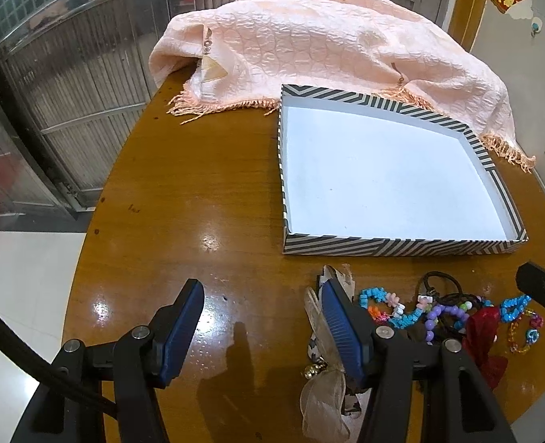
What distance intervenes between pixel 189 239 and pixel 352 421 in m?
0.206

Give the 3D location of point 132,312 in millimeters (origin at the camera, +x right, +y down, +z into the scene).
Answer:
(-118, 77, 174)

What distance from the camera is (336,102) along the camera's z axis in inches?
12.21

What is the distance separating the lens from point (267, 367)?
16.1 cm

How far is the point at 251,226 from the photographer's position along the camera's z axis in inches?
8.80

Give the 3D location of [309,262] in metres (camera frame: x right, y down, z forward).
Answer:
(0.032, 0.035, 0.207)

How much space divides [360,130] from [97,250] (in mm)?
347

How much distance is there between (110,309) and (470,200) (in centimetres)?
43.3

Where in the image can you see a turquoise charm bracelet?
(391, 308)

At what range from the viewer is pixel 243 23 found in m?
0.292

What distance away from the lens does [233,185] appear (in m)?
0.247

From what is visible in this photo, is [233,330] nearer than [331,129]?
Yes

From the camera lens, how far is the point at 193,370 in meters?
0.155

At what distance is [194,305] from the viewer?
0.329 ft

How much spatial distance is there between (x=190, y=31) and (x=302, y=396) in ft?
1.455

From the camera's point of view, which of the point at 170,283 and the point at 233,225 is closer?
the point at 170,283

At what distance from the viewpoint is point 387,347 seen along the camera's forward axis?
0.067m

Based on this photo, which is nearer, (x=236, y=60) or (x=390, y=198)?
(x=390, y=198)
